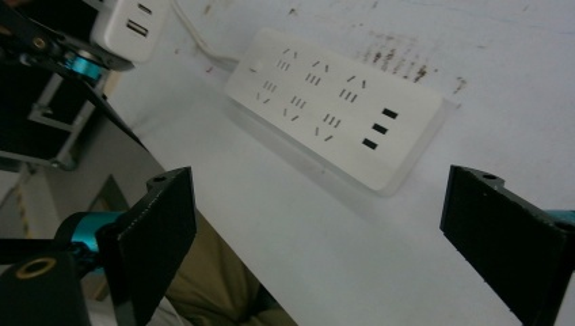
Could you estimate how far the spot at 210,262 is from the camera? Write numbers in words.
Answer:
eighteen inches
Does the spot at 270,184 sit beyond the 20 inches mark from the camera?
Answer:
no
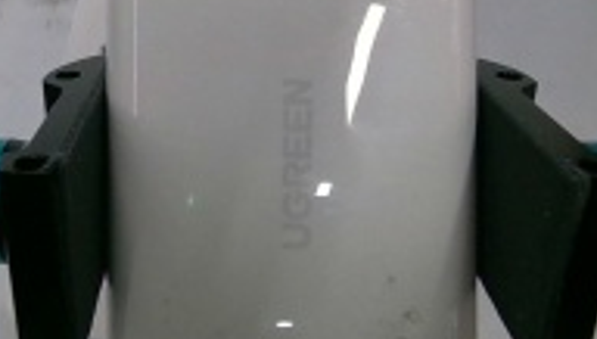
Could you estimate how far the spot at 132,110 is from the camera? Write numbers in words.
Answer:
three inches
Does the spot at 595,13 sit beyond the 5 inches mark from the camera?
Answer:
yes
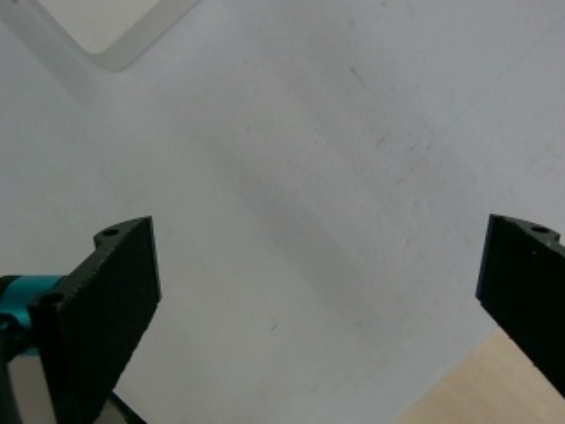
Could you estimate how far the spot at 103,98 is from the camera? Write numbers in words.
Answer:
eight inches
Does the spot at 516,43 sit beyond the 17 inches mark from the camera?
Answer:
no
